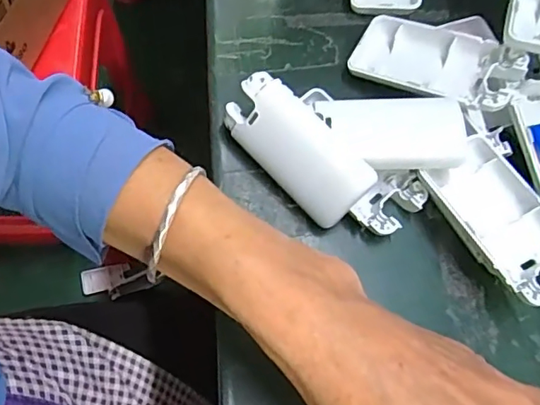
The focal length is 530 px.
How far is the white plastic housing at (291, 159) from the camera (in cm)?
30.6
